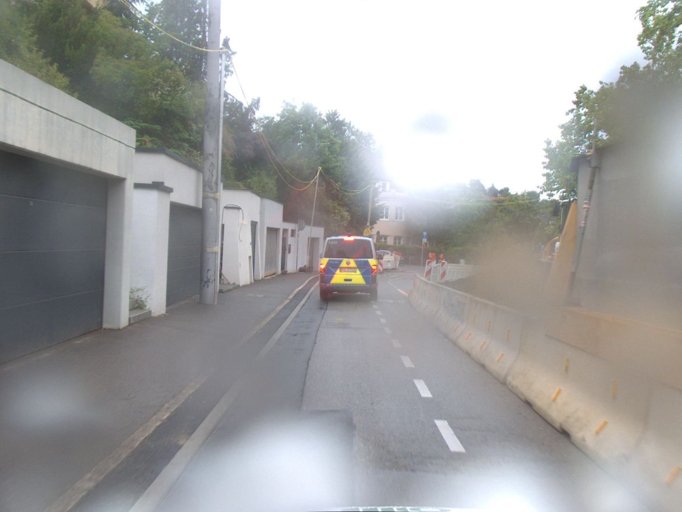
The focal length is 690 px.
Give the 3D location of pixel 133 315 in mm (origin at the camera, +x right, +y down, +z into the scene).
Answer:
(-3455, 939, 11550)

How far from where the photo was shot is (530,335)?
26.5ft

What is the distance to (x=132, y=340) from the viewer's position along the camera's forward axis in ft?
33.0

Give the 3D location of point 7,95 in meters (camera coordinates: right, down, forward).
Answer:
(-3.34, -1.53, 6.99)

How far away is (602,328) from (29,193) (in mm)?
6545

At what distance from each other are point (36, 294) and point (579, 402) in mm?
6428

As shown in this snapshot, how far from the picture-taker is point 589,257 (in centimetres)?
737

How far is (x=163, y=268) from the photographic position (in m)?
13.4

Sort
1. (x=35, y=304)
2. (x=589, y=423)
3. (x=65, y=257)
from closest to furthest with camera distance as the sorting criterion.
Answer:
1. (x=589, y=423)
2. (x=35, y=304)
3. (x=65, y=257)

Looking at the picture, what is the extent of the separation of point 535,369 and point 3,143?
609 centimetres

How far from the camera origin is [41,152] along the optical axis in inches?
317

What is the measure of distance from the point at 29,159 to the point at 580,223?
6.52m

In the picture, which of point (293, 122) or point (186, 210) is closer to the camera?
point (186, 210)

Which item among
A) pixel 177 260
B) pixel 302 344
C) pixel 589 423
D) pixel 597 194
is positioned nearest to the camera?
pixel 589 423

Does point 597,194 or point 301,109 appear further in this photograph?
point 301,109

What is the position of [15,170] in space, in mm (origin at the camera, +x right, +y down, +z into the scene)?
(-3711, -928, 7961)

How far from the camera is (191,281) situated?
1781 cm

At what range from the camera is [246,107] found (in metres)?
39.1

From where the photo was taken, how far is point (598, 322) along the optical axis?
5.90 metres

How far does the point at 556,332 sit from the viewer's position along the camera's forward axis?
7117 mm

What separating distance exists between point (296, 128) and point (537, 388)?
143ft

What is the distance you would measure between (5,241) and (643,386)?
261 inches

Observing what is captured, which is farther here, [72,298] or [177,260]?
[177,260]
